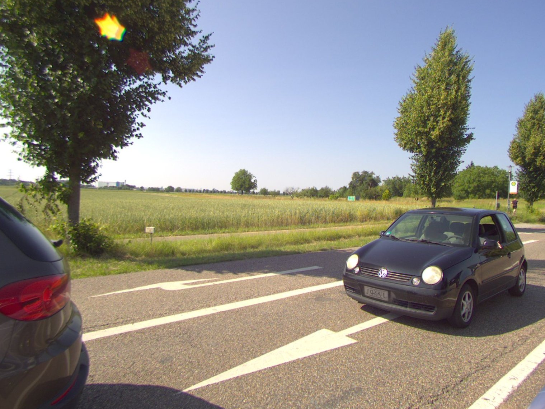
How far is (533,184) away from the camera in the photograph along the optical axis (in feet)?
109

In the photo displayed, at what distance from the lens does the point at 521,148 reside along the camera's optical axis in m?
33.3

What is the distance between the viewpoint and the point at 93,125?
791 cm

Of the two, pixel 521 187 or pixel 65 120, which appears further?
pixel 521 187

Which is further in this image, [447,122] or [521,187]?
[521,187]

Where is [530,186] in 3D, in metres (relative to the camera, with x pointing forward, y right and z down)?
(33.34, 24.41, -1.66)

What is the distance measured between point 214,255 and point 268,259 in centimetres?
159

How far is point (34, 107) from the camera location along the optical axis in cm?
819

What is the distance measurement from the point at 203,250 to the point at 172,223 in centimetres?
588

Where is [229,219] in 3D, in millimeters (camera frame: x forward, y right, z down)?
(18588, -2247, 751)

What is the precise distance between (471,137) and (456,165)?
2.36 meters

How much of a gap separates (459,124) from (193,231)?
15.3 meters

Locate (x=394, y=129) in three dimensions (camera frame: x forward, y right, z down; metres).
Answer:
(21.93, 7.55, -4.46)

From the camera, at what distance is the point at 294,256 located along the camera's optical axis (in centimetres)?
971

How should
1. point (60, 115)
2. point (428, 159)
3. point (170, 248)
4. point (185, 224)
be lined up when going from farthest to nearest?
point (428, 159) → point (185, 224) → point (170, 248) → point (60, 115)

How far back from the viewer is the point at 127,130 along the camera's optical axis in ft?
30.6

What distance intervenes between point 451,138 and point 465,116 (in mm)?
3282

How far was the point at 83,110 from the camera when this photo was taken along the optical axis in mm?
8108

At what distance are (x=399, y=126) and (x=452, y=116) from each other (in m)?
3.03

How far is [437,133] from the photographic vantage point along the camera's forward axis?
19073mm

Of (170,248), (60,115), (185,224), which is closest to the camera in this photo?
(60,115)

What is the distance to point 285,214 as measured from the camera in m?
20.9
